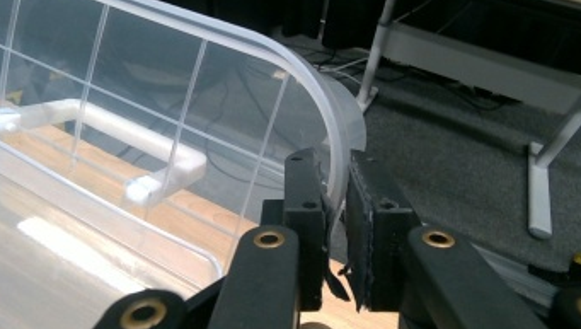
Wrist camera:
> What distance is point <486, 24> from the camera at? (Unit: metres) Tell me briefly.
Point <486, 24> has a depth from the camera of 1.45 m.
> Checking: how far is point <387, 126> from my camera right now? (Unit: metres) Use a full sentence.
From the viewpoint of this photo, point <387, 126> is 1.57 m away.
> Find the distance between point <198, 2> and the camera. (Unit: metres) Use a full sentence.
Relative to the camera, point <198, 2> sits at a depth of 1.32 m.
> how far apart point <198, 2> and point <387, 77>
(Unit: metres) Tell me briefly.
Between point <198, 2> and point <387, 77>, the distance is 0.98 m.
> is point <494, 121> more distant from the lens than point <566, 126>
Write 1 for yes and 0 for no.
1
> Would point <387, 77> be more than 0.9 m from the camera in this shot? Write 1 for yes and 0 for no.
1
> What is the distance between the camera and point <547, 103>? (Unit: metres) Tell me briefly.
In camera coordinates, point <547, 103> has a depth of 1.31 m.
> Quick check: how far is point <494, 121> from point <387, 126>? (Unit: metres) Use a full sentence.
In the real scene, point <494, 121> and point <387, 126> are separated by 0.53 m, point to point.
